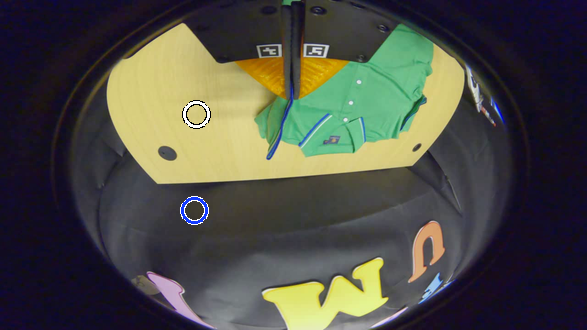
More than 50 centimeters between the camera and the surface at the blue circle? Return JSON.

{"estimate": false}

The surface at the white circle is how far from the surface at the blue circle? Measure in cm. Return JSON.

{"estimate_cm": 29.3}

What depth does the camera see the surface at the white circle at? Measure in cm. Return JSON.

{"estimate_cm": 21.9}

